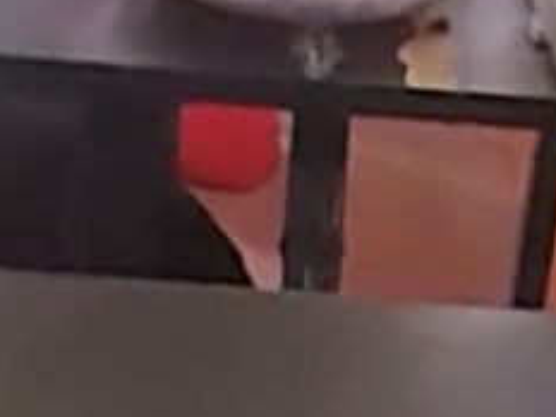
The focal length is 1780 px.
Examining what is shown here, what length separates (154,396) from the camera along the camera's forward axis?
1.695 feet

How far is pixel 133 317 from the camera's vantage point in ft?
1.78

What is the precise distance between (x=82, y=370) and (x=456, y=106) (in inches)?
9.95

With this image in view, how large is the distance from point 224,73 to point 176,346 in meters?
0.20

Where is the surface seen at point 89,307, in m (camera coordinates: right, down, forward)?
(-0.057, 0.030, 0.544)

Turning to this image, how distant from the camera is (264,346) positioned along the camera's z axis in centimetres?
53.9

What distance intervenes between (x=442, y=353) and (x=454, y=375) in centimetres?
1.2

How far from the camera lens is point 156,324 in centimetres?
54.3

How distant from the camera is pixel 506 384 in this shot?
0.52 meters

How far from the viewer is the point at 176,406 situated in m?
0.51

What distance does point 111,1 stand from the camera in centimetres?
76.3

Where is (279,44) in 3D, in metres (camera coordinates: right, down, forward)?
(0.000, -0.066, 0.710)

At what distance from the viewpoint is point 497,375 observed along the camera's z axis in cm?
52.7

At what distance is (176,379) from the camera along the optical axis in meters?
0.52

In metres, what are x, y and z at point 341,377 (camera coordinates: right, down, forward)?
(0.019, 0.050, 0.525)
